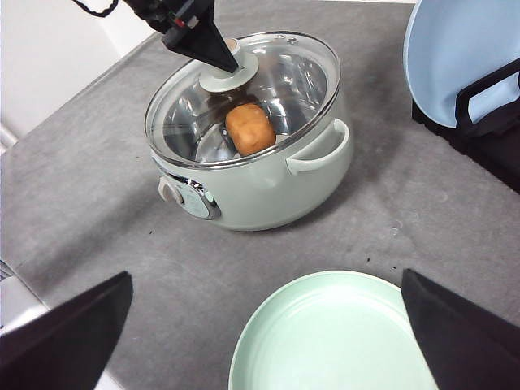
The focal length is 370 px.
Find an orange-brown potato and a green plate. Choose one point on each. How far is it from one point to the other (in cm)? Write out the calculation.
Orange-brown potato: pixel (248, 125), depth ≈ 45.7 cm
Green plate: pixel (333, 331), depth ≈ 36.4 cm
Gap in the image plane ≈ 23.8 cm
Depth gap = 45.7 − 36.4 = 9.3 cm
Straight-line distance = √(gap in the image plane² + depth gap²) = √(23.8² + 9.3²) = 25.6 cm
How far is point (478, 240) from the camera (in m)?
0.389
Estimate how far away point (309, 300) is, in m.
0.387
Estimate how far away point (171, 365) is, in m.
0.395
